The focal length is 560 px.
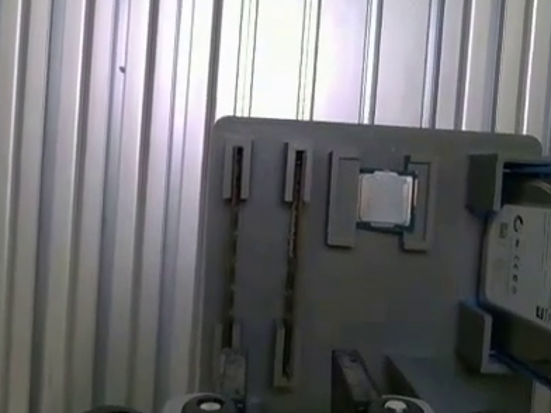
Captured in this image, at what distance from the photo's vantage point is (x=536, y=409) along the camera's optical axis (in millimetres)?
371

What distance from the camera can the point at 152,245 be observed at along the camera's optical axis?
1.140ft

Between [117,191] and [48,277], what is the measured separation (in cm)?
7.0

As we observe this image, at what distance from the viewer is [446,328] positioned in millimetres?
355

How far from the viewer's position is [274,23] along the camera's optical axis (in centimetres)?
34.5

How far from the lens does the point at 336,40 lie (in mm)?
348

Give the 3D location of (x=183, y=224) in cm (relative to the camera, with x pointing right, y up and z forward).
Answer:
(-5.8, -1.1, 34.8)

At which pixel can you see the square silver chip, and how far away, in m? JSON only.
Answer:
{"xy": [388, 198], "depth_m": 0.339}

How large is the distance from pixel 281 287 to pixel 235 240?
0.041 meters

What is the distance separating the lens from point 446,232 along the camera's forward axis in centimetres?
35.1

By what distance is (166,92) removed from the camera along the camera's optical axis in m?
0.343

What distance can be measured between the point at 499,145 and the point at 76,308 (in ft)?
0.934

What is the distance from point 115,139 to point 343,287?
6.66 inches

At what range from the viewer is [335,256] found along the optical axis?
347 mm

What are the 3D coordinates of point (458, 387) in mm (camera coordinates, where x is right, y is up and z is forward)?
(116, -114, 358)
